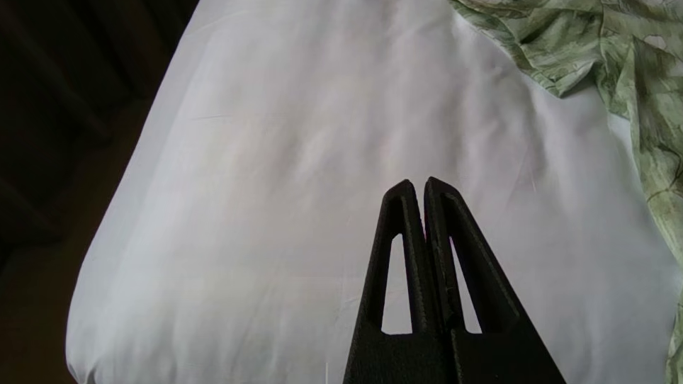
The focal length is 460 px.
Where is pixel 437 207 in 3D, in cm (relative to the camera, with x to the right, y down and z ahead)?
(2.5, 0.4, 11.7)

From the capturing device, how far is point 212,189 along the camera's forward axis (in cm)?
32.9

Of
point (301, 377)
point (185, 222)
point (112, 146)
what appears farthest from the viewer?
point (112, 146)

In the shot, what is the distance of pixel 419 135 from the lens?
362 millimetres

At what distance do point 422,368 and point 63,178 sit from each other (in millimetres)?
1316

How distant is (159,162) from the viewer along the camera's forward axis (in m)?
0.346

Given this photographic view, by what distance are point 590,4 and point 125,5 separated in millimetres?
1211

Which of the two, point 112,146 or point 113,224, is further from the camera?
point 112,146

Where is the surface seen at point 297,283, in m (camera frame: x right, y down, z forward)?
(-0.027, 0.057, 0.284)

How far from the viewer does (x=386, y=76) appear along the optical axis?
41.0cm

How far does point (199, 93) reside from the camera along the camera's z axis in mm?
393

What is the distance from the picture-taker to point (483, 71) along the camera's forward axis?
1.361ft

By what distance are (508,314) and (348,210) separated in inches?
9.17

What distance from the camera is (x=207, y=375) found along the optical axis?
0.871 feet

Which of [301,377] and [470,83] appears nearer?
[301,377]

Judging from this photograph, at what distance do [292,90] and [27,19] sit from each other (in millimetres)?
1010

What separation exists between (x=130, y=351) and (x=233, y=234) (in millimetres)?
91

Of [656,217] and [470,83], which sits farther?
[470,83]

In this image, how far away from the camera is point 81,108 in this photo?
1.187m

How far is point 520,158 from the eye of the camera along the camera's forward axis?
0.344m

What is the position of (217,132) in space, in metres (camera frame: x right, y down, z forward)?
(-0.095, -0.045, 0.363)

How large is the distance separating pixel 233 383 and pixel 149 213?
13.0 cm

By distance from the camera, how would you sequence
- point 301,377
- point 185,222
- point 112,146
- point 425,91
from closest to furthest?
1. point 301,377
2. point 185,222
3. point 425,91
4. point 112,146
